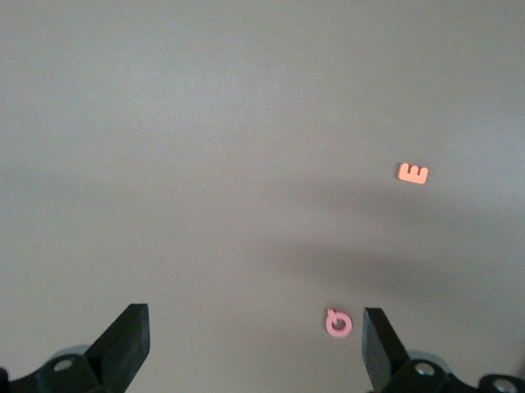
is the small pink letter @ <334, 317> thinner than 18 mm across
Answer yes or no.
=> no
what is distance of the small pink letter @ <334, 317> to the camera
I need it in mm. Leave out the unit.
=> 465
